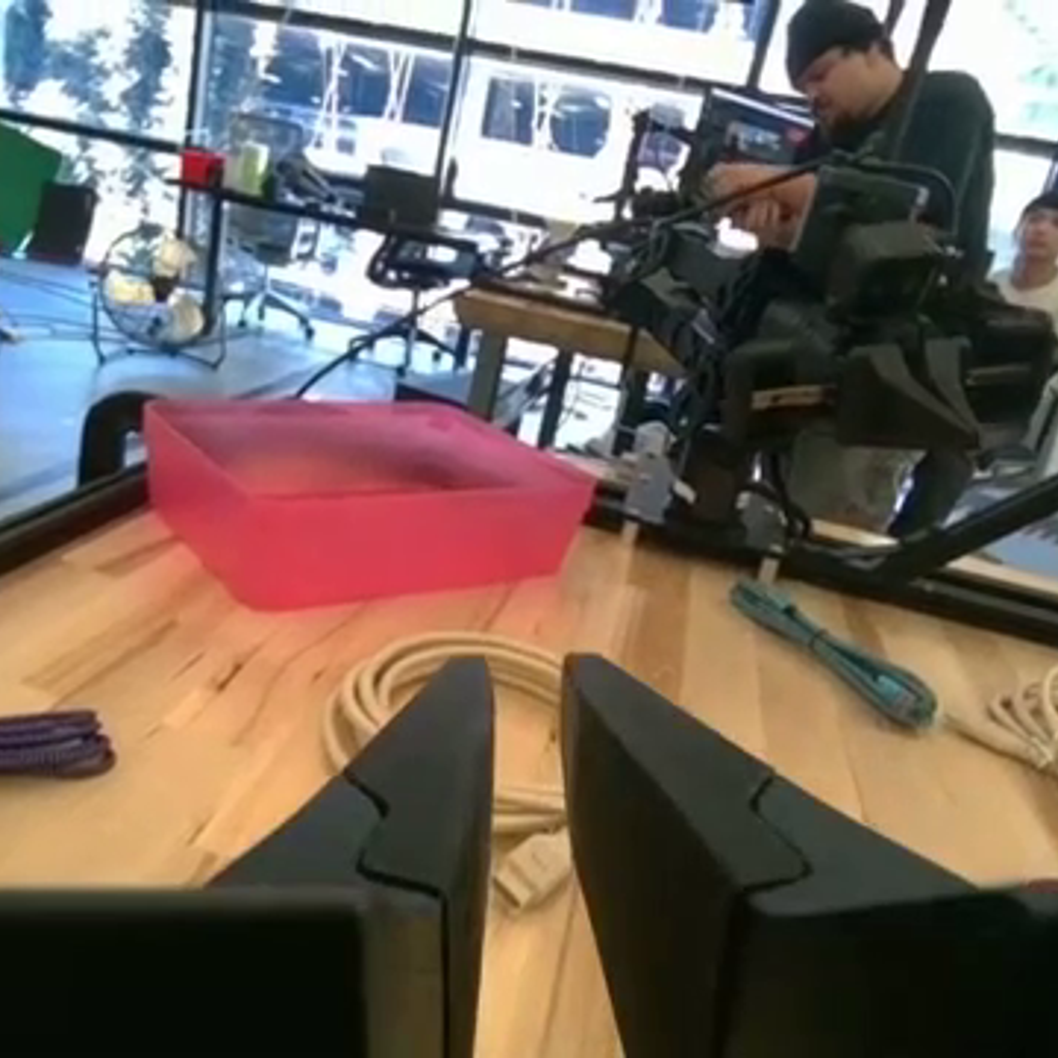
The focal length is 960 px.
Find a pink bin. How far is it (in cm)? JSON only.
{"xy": [336, 501], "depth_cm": 49.8}
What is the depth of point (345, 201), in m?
4.501
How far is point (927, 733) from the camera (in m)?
0.527
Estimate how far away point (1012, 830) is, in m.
0.452
